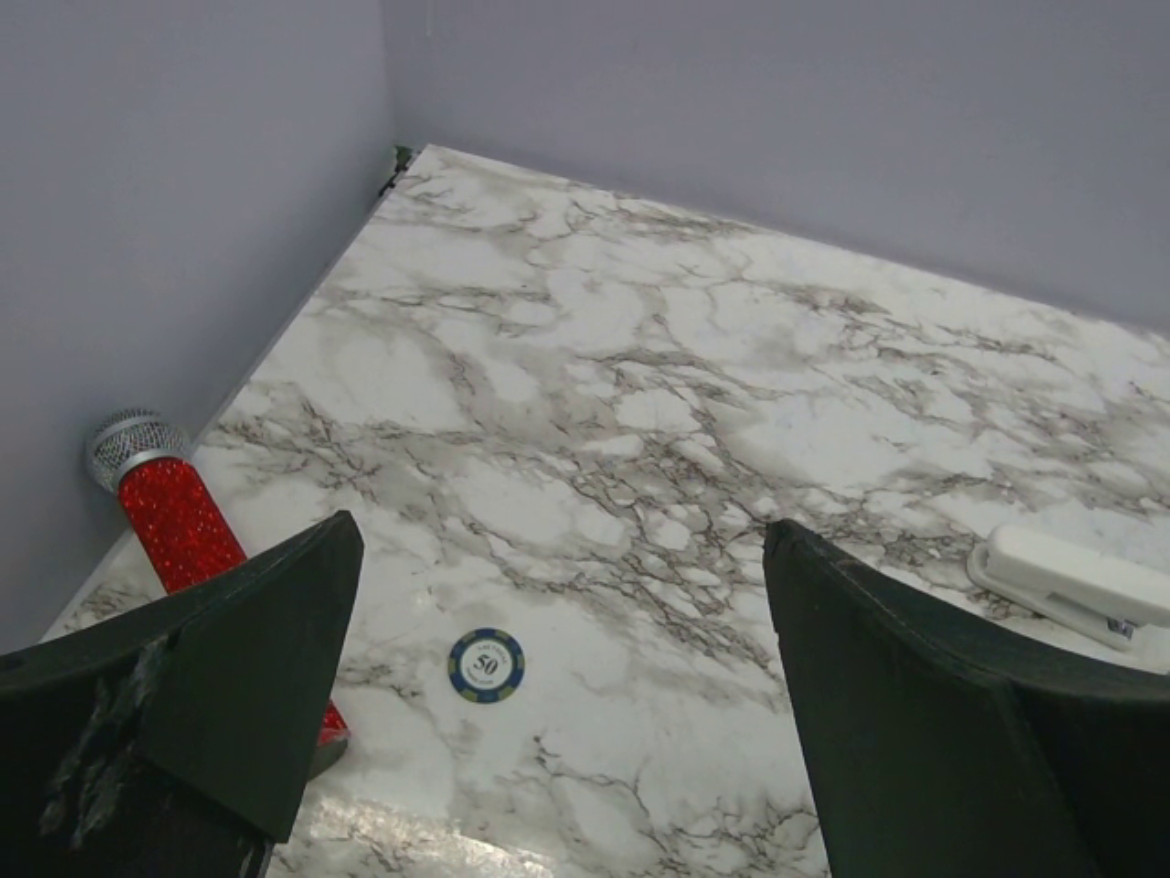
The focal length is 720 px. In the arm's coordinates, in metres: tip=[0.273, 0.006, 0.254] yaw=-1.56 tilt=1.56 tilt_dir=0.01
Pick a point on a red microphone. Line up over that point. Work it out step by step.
Red microphone: at (136, 456)
Going straight down, the gripper lands at: (505, 811)
Gap right in the image ≈ -0.210 m
Gap up in the image ≈ 0.155 m
Image right, in the arm's axes = (cos(yaw), sin(yaw)) = (cos(-1.56), sin(-1.56)) = (0.011, -1.000)
Image up, in the arm's axes = (-sin(yaw), cos(yaw)) = (1.000, 0.011)
Move = gap right · image right + gap up · image up = -0.210 · (0.011, -1.000) + 0.155 · (1.000, 0.011) = (0.153, 0.212) m
Target = tip + move = (0.273, 0.006) + (0.153, 0.212) = (0.426, 0.218) m
Distance to move = √(0.153² + 0.212²) = 0.261 m
Already lined up (within 0.02 m)? 0.261 ≥ 0.02, so no
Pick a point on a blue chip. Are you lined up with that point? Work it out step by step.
Blue chip: at (485, 663)
Going straight down, the gripper lands at: (505, 811)
Gap right in the image ≈ -0.016 m
Gap up in the image ≈ 0.070 m
Image right, in the arm's axes = (cos(yaw), sin(yaw)) = (cos(-1.56), sin(-1.56)) = (0.011, -1.000)
Image up, in the arm's axes = (-sin(yaw), cos(yaw)) = (1.000, 0.011)
Move = gap right · image right + gap up · image up = -0.016 · (0.011, -1.000) + 0.070 · (1.000, 0.011) = (0.070, 0.017) m
Target = tip + move = (0.273, 0.006) + (0.070, 0.017) = (0.343, 0.023) m
Distance to move = √(0.070² + 0.017²) = 0.072 m
Lined up (within 0.02 m)? 0.072 ≥ 0.02, so no
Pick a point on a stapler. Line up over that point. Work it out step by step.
Stapler: at (1094, 593)
Going straight down, the gripper lands at: (505, 811)
Gap right in the image ≈ 0.325 m
Gap up in the image ≈ 0.114 m
Image right, in the arm's axes = (cos(yaw), sin(yaw)) = (cos(-1.56), sin(-1.56)) = (0.011, -1.000)
Image up, in the arm's axes = (-sin(yaw), cos(yaw)) = (1.000, 0.011)
Move = gap right · image right + gap up · image up = 0.325 · (0.011, -1.000) + 0.114 · (1.000, 0.011) = (0.118, -0.324) m
Target = tip + move = (0.273, 0.006) + (0.118, -0.324) = (0.391, -0.318) m
Distance to move = √(0.118² + (-0.324)²) = 0.345 m
Already lined up (within 0.02 m)? 0.345 ≥ 0.02, so no
